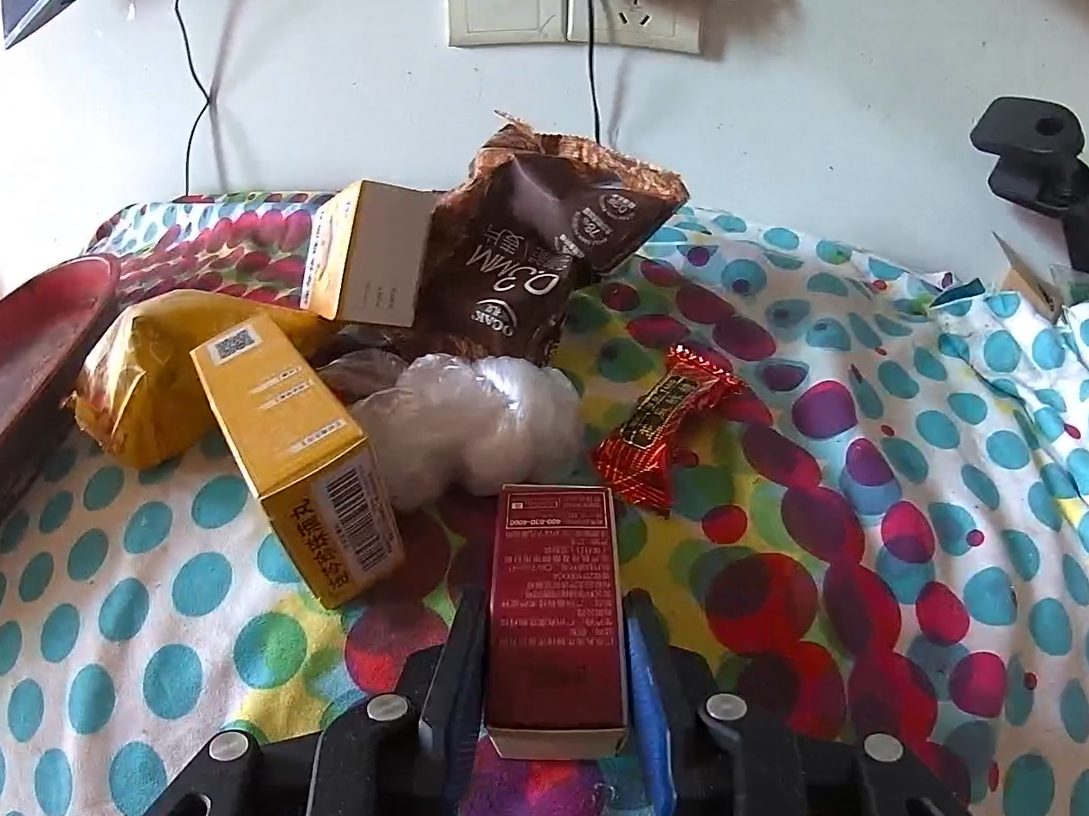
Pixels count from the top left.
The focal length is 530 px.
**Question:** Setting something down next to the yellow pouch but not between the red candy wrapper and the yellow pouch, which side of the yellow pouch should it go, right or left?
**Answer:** Left.

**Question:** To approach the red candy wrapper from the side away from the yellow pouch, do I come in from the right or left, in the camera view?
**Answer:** Right.

